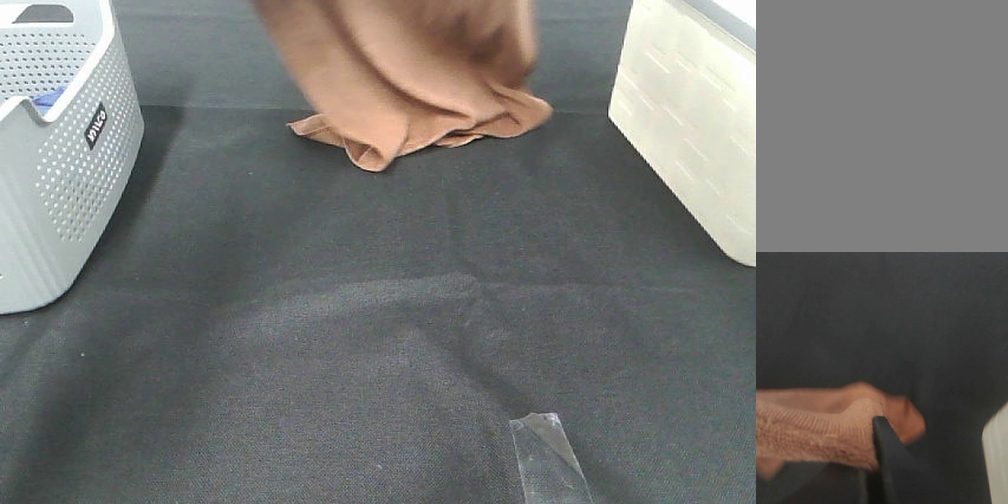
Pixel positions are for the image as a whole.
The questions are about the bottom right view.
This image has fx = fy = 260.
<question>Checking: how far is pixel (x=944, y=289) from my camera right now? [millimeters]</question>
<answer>507 mm</answer>
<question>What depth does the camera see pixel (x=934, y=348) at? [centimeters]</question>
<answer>45.6 cm</answer>
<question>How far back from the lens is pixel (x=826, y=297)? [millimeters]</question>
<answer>484 mm</answer>
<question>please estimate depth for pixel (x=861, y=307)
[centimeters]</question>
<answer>47.9 cm</answer>
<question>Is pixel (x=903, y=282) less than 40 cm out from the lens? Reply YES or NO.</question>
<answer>NO</answer>
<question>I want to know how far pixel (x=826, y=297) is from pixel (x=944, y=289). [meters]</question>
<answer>0.226 m</answer>
